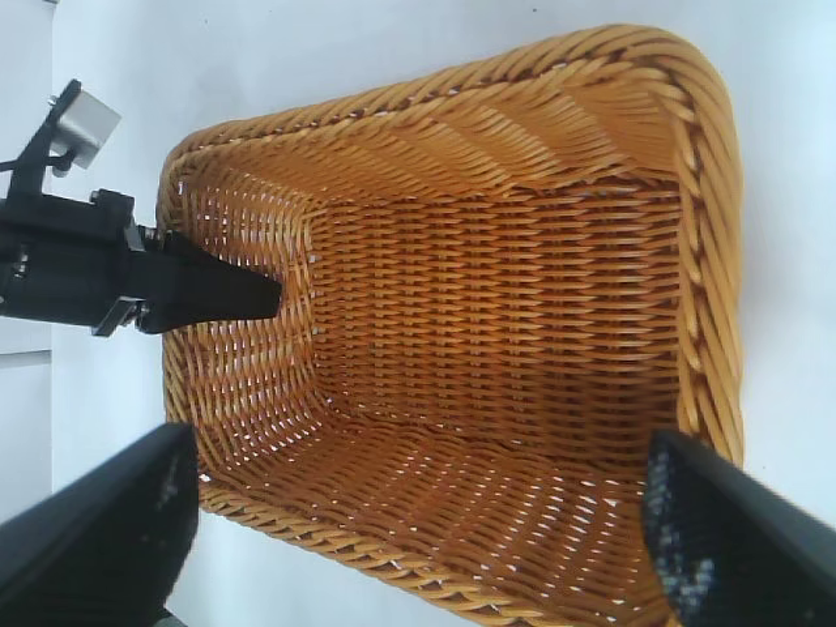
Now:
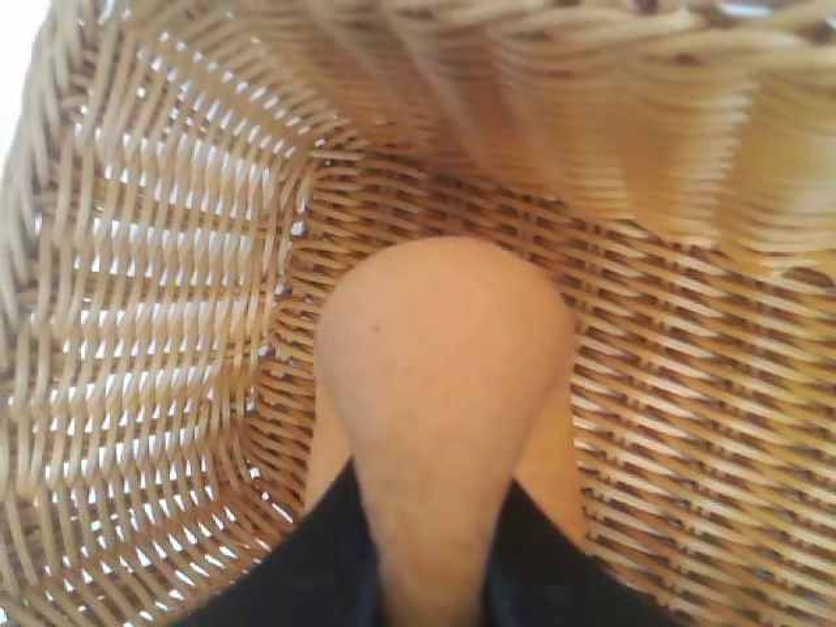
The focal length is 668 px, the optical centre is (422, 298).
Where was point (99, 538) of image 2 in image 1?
[250, 442]
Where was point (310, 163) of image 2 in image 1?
[305, 222]
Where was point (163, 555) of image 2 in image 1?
[284, 445]
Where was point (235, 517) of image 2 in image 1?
[321, 424]
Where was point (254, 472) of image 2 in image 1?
[329, 400]
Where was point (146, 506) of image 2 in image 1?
[272, 425]
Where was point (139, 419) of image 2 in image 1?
[257, 381]
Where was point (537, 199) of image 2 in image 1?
[408, 199]
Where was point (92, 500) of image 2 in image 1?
[243, 425]
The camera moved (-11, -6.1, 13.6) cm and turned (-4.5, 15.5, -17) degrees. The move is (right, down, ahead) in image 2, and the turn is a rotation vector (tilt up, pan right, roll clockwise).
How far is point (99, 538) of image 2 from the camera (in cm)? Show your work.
In image 1: (250, 442)
Lens distortion: small
With the camera's turn undone = (250, 442) rotated by (4.5, -15.5, 17) degrees = (11, 311)
Disparity in y = 311 - 538 = -227 px
Pixels from centre = 311 - 298 = 13 px
Depth = (focal length · move down - pixels from centre · move ahead) / disparity = (668 · (-6.1) - 13 · 13.6) / (-227) = (-4074.8 - 176.8) / (-227) = -4251.6 / (-227) = 18.7 cm
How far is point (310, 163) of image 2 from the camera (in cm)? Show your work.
In image 1: (305, 222)
Lens distortion: small
With the camera's turn undone = (305, 222) rotated by (4.5, -15.5, 17) degrees = (144, 97)
Disparity in x = 144 - 310 = -166 px
Pixels from centre = 144 - 422 = -278 px
Depth = (focal length · move right - pixels from centre · move ahead) / disparity = (668 · (-11) - (-278) · 13.6) / (-166) = (-7348 - (-3780.8)) / (-166) = -3567.2 / (-166) = 21.5 cm
